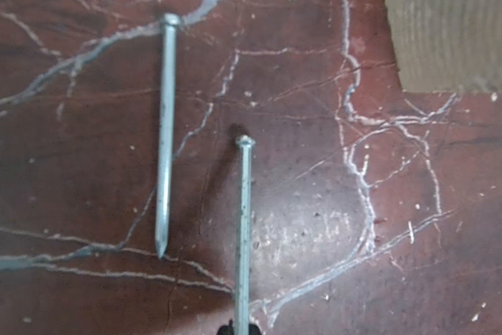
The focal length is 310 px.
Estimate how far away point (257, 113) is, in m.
0.101
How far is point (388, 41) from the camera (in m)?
0.106
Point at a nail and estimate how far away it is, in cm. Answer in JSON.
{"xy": [169, 20], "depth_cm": 9.0}
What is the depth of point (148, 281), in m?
0.104
